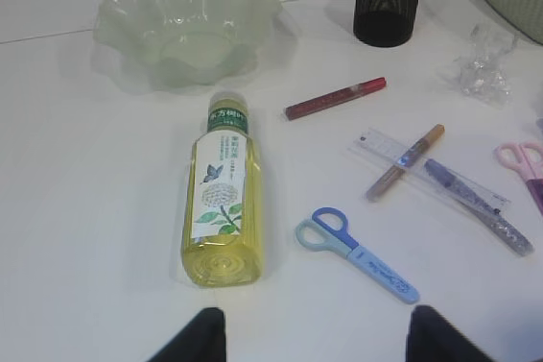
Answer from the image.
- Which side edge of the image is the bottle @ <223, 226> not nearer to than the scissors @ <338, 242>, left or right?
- Right
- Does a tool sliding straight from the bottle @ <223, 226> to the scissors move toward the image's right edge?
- Yes
